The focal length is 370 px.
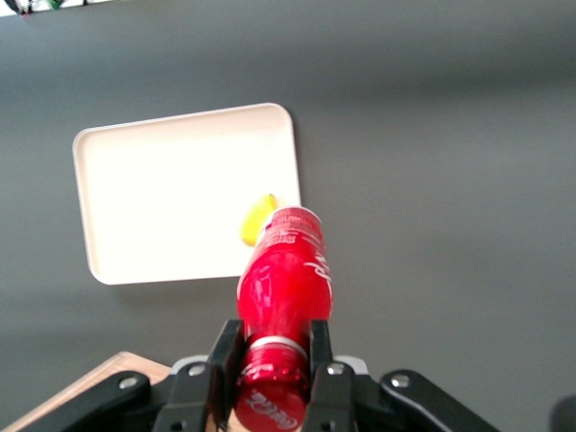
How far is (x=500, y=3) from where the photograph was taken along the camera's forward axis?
1.693 ft

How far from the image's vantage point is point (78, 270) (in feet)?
2.14

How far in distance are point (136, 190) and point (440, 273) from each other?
50.3cm

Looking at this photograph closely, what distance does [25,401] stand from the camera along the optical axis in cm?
68.8

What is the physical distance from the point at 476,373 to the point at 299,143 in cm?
44.4

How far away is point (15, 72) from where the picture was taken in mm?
640

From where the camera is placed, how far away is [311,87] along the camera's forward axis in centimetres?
56.6

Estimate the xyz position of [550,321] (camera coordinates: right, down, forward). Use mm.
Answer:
(387, 155, 539)

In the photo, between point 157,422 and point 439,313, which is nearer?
point 157,422

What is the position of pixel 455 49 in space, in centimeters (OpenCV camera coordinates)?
(24.3, -24.1, 53.0)

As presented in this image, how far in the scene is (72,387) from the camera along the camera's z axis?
2.160 feet

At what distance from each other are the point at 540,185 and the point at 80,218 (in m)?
0.73

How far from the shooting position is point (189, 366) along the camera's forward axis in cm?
11.4

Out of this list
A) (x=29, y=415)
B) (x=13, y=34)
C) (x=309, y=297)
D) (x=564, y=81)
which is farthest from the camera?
(x=29, y=415)

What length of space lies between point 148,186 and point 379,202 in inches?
14.76

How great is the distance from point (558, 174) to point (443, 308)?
0.25 m

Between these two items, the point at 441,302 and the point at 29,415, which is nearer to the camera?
the point at 441,302

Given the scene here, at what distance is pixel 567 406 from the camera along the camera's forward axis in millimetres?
545

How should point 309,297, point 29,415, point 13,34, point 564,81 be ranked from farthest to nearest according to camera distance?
point 29,415 → point 13,34 → point 564,81 → point 309,297

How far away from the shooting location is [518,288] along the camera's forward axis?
543 mm

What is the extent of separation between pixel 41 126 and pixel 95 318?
0.34 metres

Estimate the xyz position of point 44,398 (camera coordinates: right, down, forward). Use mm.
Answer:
(-442, 331, 681)
